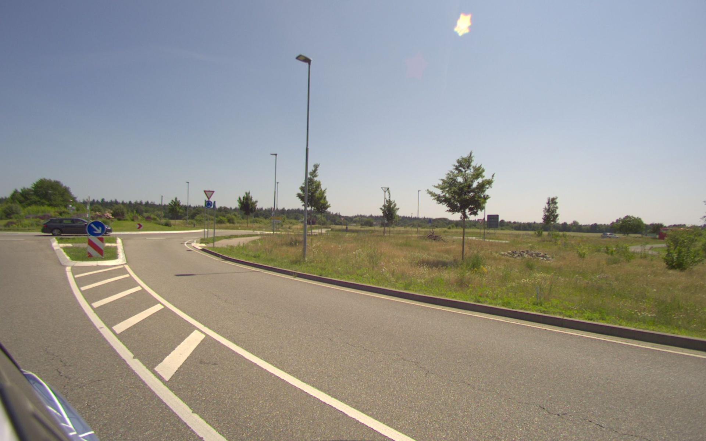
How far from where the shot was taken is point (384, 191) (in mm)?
35906

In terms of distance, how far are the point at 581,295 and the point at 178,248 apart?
72.5 feet

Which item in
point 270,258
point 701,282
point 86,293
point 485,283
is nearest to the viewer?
point 86,293

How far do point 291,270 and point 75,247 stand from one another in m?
12.8

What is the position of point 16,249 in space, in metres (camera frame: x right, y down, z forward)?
(-17.52, 1.56, 19.42)

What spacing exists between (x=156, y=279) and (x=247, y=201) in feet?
193

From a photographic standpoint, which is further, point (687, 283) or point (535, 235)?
point (535, 235)

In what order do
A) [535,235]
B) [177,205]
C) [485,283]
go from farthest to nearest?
[177,205] → [535,235] → [485,283]

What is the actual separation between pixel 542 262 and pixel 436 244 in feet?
31.0

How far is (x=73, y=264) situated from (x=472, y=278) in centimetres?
1363

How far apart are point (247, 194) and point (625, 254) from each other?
59.6 meters

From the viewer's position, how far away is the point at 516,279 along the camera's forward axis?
11.3 meters

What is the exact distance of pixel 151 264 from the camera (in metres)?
14.8

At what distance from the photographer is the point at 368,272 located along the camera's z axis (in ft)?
39.7

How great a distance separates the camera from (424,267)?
12067mm

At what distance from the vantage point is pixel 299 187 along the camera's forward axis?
2483 cm

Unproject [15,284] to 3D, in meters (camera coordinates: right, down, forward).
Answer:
(-8.19, 1.58, 9.07)

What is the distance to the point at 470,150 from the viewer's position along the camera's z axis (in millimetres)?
15146

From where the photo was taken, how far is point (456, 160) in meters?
15.5

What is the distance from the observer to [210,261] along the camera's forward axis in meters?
16.8

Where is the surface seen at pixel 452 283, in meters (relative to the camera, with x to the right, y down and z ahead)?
(2.87, 1.70, 10.01)

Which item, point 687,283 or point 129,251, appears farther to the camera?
point 129,251

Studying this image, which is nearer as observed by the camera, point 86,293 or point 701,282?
point 86,293
